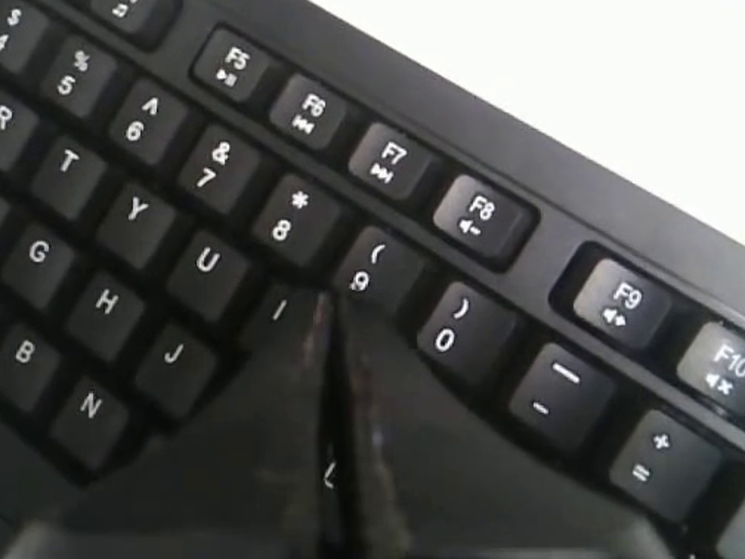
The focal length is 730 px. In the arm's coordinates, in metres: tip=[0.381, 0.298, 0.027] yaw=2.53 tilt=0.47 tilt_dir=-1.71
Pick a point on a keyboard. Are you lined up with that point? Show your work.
Keyboard: pixel (340, 73)
Going straight down, the gripper lands at: (353, 360)
Offset right in the picture ~ -0.004 m
Offset up in the picture ~ 0.056 m
Picture right, in the arm's axes = (cos(yaw), sin(yaw)) = (cos(2.53), sin(2.53)) = (-0.819, 0.574)
Picture up, in the arm's axes = (-sin(yaw), cos(yaw)) = (-0.574, -0.819)
Move = offset right * picture right + offset up * picture up = -0.004 * (-0.819, 0.574) + 0.056 * (-0.574, -0.819) = (-0.029, -0.048) m
Target = tip + move = (0.381, 0.298) + (-0.029, -0.048) = (0.352, 0.250) m
Length of the move = sqrt((-0.029)**2 + (-0.048)**2) = 0.056 m
Lined up (within 0.02 m)? 0.056 >= 0.02, so no
